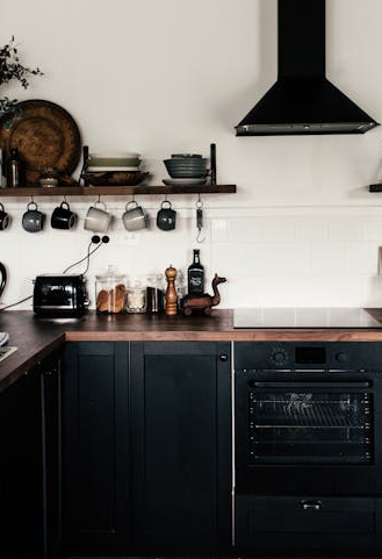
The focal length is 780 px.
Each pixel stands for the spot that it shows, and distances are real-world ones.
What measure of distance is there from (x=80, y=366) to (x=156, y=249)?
2.82 ft

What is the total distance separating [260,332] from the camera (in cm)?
321

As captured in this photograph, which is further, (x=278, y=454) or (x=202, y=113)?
(x=202, y=113)

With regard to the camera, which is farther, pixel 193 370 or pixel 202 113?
pixel 202 113

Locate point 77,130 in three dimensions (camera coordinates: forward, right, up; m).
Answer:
(3.86, -0.56, 0.74)

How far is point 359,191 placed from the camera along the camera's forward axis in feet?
12.6

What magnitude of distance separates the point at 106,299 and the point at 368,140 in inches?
59.0

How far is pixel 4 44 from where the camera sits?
3894 millimetres

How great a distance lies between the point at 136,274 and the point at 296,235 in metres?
0.82

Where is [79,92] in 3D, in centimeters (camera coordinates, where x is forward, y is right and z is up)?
(388, -56, 93)

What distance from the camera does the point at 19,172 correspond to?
376 centimetres

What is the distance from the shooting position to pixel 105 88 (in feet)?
12.7

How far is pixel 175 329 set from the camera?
328 centimetres

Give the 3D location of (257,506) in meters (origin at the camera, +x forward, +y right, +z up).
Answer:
(3.28, 0.27, -0.94)

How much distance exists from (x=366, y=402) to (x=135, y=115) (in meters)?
1.78

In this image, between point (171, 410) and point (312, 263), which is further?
point (312, 263)

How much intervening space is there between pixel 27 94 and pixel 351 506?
246 centimetres

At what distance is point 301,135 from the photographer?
381 centimetres

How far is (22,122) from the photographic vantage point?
12.7ft

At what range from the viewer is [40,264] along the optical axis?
3937 mm

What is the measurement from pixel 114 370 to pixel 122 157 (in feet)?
3.29
